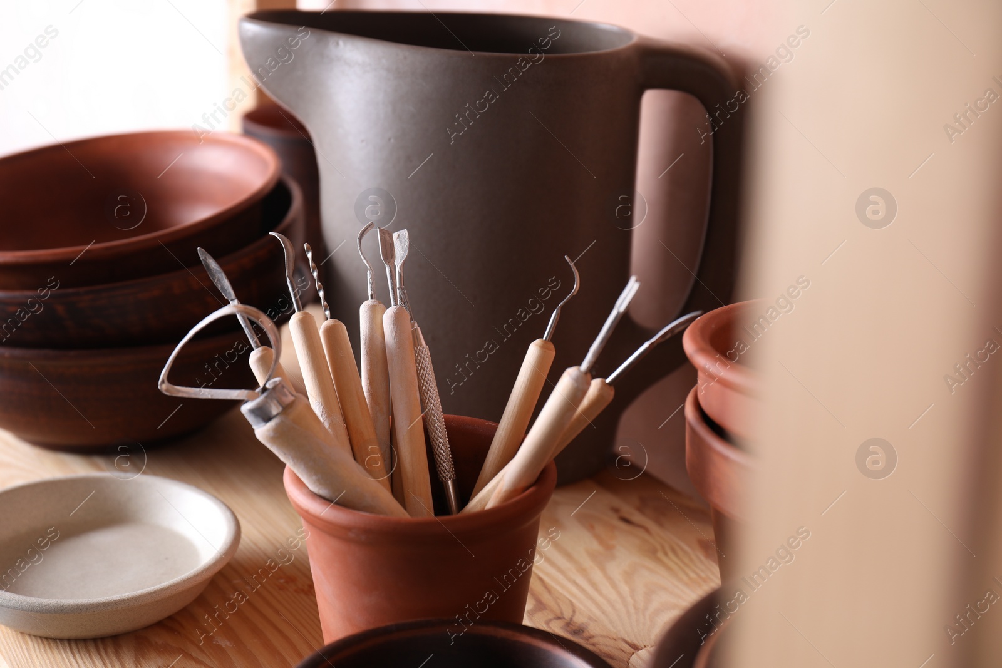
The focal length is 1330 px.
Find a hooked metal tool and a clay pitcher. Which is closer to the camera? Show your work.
Hooked metal tool: pixel (377, 367), depth ≈ 52.4 cm
Clay pitcher: pixel (496, 179), depth ≈ 64.5 cm
Comparison: 52.4 < 64.5
Answer: hooked metal tool
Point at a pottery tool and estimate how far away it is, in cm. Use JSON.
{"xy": [405, 395], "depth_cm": 51.5}
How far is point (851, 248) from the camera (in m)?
0.309
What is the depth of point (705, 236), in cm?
69.1
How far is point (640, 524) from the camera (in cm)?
68.7
